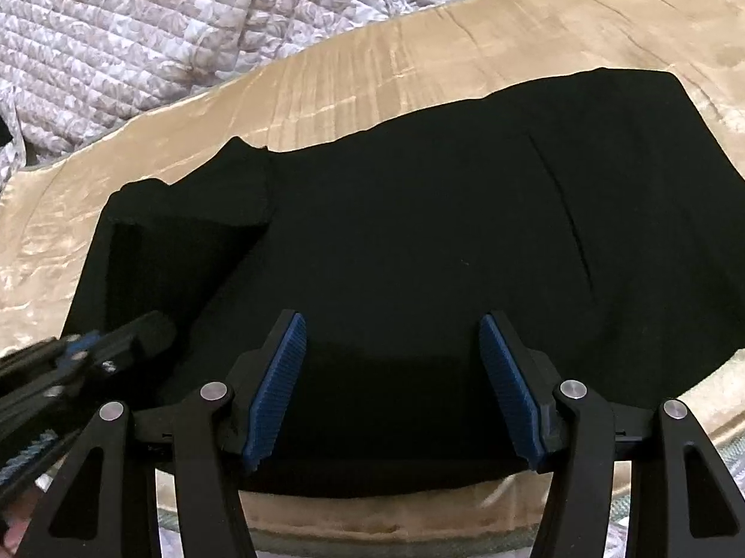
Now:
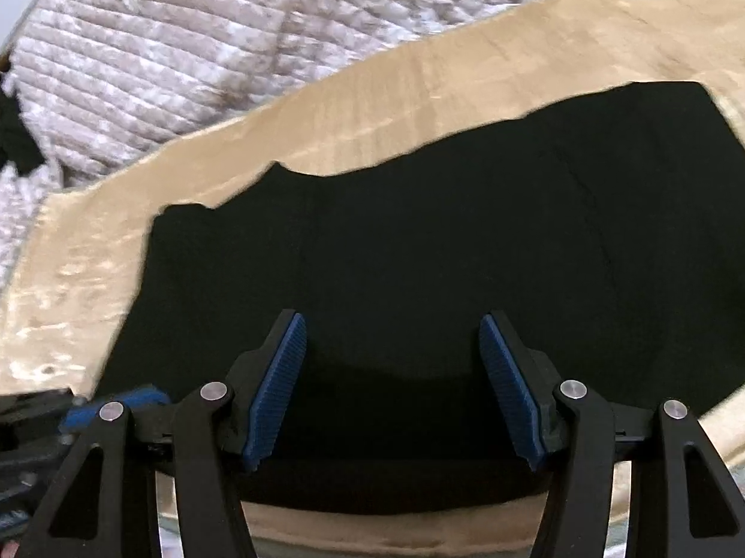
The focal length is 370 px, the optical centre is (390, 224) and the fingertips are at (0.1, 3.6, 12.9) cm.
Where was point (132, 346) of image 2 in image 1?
[91, 324]
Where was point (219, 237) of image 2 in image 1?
[177, 215]
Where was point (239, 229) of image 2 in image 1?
[198, 206]
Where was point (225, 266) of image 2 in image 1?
[180, 241]
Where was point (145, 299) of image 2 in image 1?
[104, 278]
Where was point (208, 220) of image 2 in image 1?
[167, 197]
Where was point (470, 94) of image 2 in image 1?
[435, 74]
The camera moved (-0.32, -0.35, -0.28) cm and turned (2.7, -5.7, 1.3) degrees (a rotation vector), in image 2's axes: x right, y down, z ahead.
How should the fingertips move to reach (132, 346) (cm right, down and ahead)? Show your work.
Match in image 1: (91, 324)
Lens distortion: too large to triangulate
Estimated depth: about 18.8 cm
Right of the camera: about -16.8 cm
Down from the camera: about 7.9 cm
Offset = (right, down, depth) - fingertips = (-16.8, 7.9, 18.8) - (0.1, 3.6, 12.9) = (-16.9, 4.3, 5.9) cm
Between the fingers? no
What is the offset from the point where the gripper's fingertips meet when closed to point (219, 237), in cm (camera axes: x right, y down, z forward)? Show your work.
Match in image 1: (177, 215)
Lens distortion: too large to triangulate
Estimated depth: about 22.6 cm
Right of the camera: about -11.3 cm
Down from the camera: about 0.9 cm
Offset = (right, down, depth) - fingertips = (-11.3, 0.9, 22.6) - (0.1, 3.6, 12.9) = (-11.4, -2.7, 9.7) cm
Between the fingers? no
